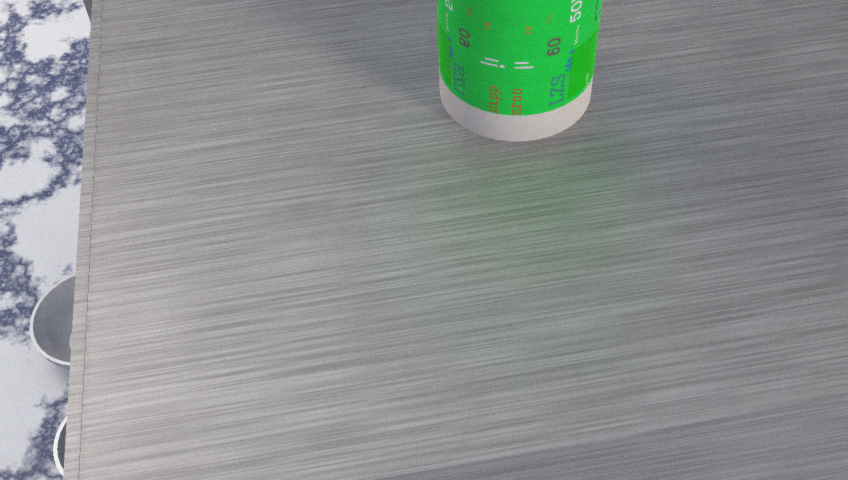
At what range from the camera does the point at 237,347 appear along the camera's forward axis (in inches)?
14.78

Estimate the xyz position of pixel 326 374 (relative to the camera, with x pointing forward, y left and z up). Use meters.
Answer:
(0.367, 0.035, -0.048)

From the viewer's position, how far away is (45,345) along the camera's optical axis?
0.960 m

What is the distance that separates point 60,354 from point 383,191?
64.4cm

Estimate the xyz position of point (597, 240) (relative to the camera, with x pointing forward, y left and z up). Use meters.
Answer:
(0.402, -0.067, 0.000)

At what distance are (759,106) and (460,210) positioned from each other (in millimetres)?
142

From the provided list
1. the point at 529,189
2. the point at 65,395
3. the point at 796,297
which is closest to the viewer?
the point at 796,297

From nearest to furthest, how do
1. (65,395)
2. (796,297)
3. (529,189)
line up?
(796,297) → (529,189) → (65,395)

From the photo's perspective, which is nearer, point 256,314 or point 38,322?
point 256,314

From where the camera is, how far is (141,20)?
50.2 centimetres

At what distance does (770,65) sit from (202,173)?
25.5 cm

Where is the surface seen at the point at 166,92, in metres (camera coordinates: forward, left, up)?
(0.467, 0.116, 0.067)

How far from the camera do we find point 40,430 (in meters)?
0.927

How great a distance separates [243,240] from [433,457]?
0.122m

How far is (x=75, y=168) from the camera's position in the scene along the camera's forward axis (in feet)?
3.741

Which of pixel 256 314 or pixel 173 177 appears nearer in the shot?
pixel 256 314

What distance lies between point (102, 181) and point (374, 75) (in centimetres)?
12.8

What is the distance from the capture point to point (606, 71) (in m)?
0.466

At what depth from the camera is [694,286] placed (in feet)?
1.266

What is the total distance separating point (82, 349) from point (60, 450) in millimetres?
467

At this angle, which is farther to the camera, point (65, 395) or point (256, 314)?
point (65, 395)

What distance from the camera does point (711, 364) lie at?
14.31 inches

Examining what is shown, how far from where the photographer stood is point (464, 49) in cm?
41.2
